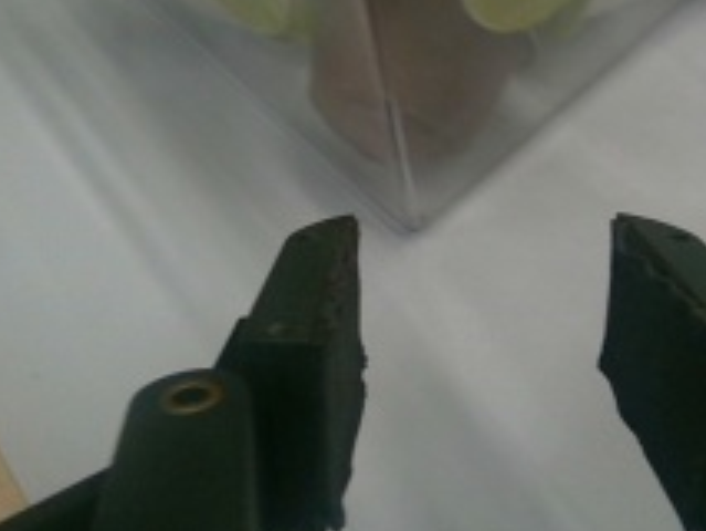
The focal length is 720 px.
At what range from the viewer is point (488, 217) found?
17.6 centimetres

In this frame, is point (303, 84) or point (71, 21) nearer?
point (303, 84)

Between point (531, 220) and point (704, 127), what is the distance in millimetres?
55

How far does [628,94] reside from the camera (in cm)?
18.8

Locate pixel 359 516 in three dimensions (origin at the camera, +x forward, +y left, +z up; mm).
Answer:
(148, -2, -50)

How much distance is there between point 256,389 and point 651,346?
0.047 meters

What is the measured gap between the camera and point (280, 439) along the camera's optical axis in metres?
0.076

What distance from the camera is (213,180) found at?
19.2 centimetres

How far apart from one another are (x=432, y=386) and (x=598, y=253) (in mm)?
51

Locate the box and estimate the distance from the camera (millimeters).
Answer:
(386, 84), 137 millimeters

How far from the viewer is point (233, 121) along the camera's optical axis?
20.1 centimetres

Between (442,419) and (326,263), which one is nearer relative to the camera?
(326,263)

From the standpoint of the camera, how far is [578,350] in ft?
0.516

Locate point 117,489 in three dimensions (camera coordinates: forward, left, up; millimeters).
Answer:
(59, 18, -17)

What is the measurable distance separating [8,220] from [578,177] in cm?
14.7

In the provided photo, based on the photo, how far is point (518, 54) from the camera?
0.159 meters

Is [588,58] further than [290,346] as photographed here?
Yes

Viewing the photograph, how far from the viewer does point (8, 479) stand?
0.163 m
